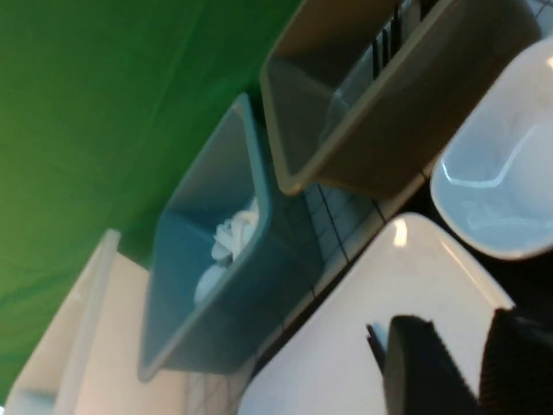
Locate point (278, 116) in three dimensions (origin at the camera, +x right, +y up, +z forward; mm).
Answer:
(2, 85, 490)

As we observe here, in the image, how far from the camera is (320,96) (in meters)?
0.607

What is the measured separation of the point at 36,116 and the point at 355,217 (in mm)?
402

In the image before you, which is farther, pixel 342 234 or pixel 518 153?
pixel 342 234

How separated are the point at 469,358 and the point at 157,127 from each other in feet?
1.565

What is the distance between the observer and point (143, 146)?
2.192 ft

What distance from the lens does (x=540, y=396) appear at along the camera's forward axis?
86 millimetres

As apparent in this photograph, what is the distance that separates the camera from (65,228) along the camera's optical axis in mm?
713

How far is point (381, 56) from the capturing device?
1.917ft

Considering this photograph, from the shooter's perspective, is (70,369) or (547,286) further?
(70,369)

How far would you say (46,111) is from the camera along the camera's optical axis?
62.3 centimetres

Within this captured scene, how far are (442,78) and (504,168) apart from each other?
0.078 m

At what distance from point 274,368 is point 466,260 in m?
0.197

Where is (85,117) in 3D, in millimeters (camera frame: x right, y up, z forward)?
(-233, 110, 635)

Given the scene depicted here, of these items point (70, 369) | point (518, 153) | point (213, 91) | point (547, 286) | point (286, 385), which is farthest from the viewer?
point (213, 91)

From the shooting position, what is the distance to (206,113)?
0.659 m

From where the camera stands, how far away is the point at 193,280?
63.0 cm

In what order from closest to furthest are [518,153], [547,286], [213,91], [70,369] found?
[547,286], [518,153], [70,369], [213,91]

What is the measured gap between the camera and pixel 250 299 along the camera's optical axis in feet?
1.558

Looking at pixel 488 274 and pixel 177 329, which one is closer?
pixel 488 274

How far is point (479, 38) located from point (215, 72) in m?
0.345

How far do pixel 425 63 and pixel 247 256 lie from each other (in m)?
0.200

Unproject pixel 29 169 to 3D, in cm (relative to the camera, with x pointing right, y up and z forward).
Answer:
(-31.2, 4.8, 65.7)
